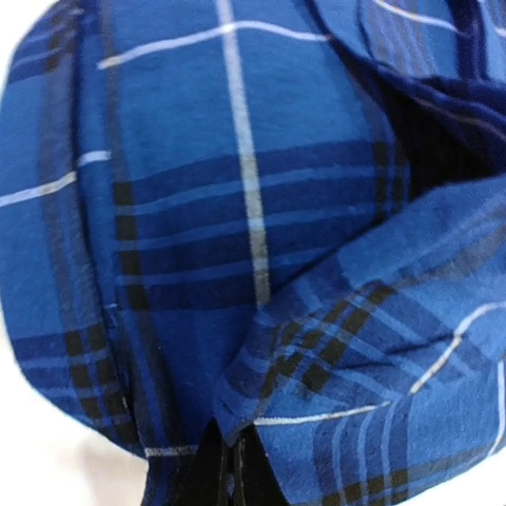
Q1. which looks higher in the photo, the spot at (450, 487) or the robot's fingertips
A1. The robot's fingertips

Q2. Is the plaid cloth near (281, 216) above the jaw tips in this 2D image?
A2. Yes

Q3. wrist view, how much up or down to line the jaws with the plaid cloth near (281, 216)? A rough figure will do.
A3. Up by 0.05 m

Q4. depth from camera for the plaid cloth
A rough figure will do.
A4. 0.11 m

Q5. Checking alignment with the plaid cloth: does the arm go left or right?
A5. Right

